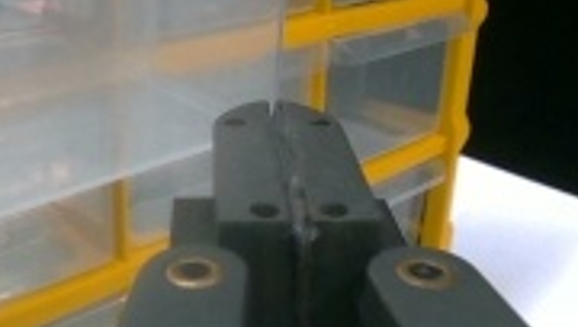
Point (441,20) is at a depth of 41.3 cm.
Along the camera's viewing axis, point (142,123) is 17.2 cm out.
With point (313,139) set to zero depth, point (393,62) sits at 28.6 cm.
